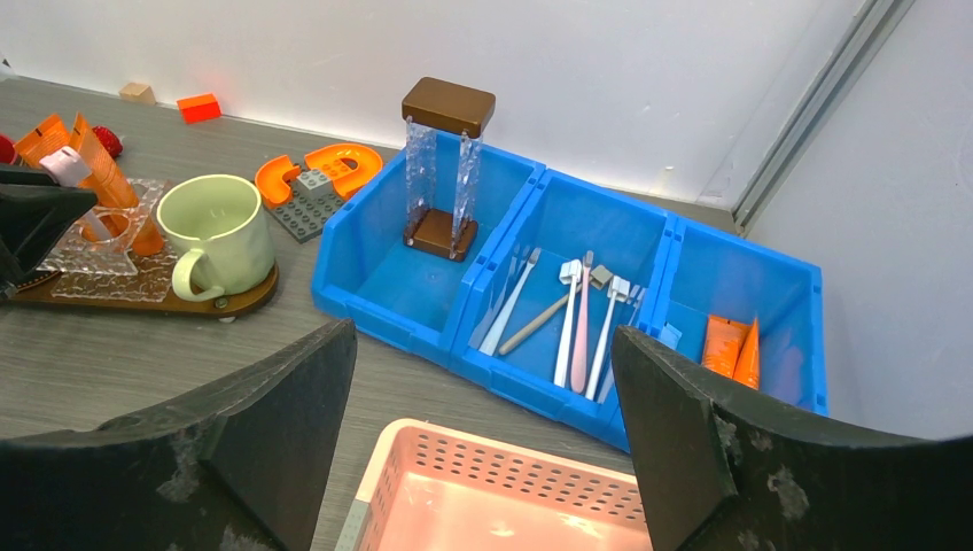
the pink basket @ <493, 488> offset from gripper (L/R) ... 0.7 cm right
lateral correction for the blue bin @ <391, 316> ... 8.9 cm left
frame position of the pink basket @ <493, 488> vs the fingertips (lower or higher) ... lower
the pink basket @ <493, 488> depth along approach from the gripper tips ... 4.5 cm
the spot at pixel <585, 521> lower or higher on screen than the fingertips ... lower
